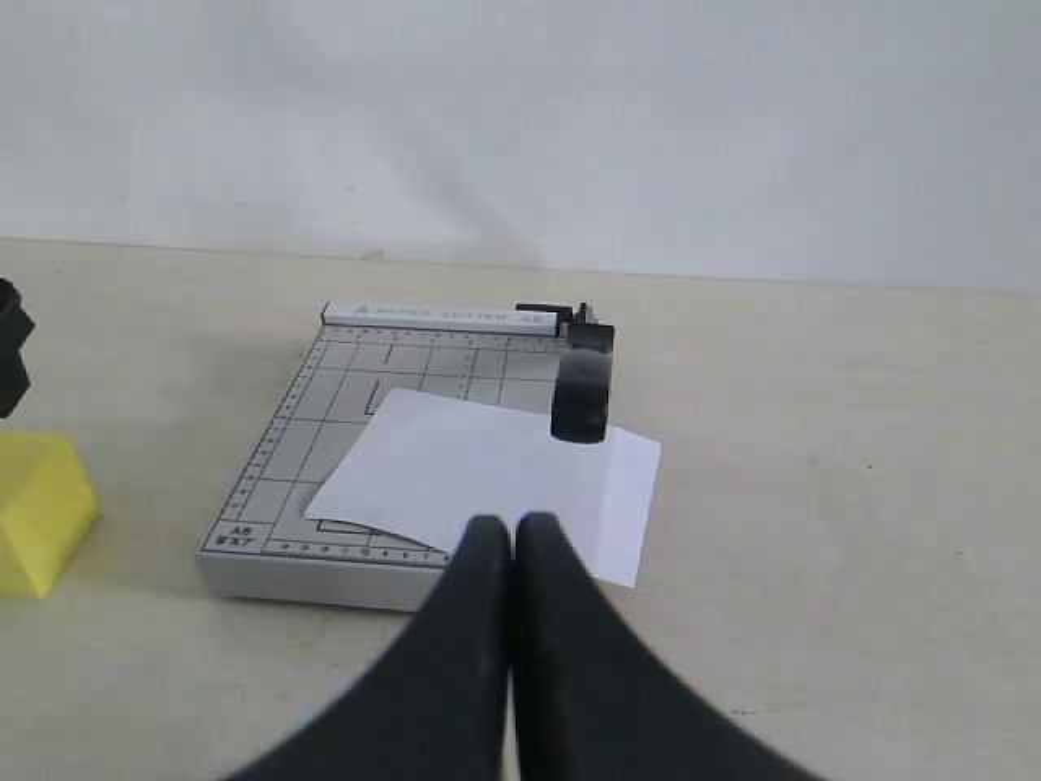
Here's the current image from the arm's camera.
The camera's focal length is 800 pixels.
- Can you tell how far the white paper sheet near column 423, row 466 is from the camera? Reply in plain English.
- It's roughly 44.8 cm from the lens.
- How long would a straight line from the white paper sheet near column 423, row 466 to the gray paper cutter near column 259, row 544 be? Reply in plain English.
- It's about 9.4 cm.
